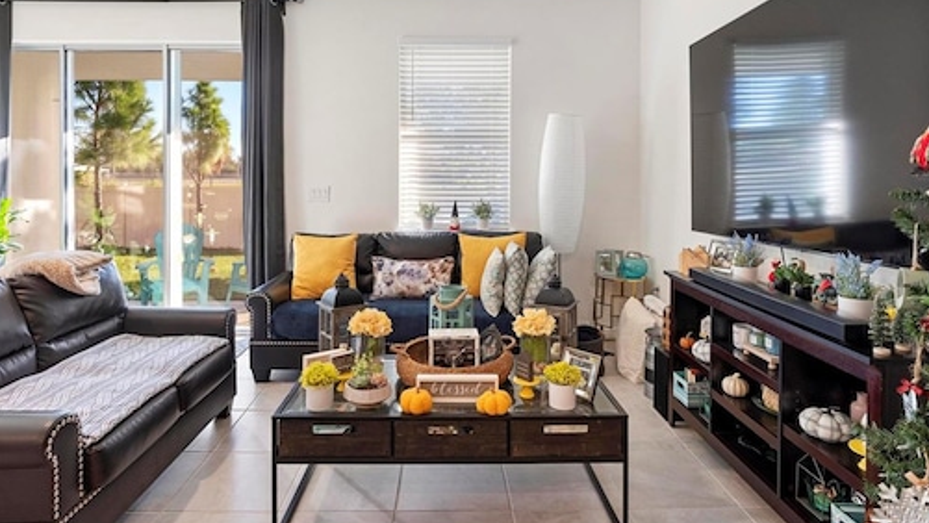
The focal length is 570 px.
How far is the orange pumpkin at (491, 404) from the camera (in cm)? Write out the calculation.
Opposite edges: (475, 402), (512, 402)
True size ~ 13.6 cm
Size in pixels = 512 - 475 = 37 px
Depth = focal length * true size / size in pixels = 570 * 13.6 / 37 = 209.5 cm
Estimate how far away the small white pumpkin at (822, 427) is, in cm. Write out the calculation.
Opposite edges: (797, 422), (854, 426)
True size ~ 19.0 cm
Size in pixels = sqrt((854 - 797)**2 + (426 - 422)**2) = 57 px
Depth = focal length * true size / size in pixels = 570 * 19.0 / 57 = 190.0 cm
